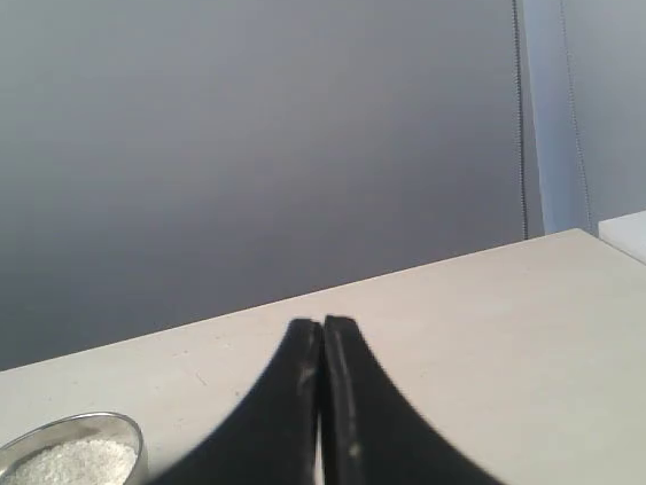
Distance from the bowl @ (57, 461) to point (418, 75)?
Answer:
72.0 cm
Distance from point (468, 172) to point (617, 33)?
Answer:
30.6 cm
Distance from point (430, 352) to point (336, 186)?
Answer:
45.0 cm
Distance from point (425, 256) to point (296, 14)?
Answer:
46.9 cm
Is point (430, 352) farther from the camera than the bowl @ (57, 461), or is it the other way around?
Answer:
point (430, 352)
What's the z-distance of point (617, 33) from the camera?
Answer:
85.1 cm
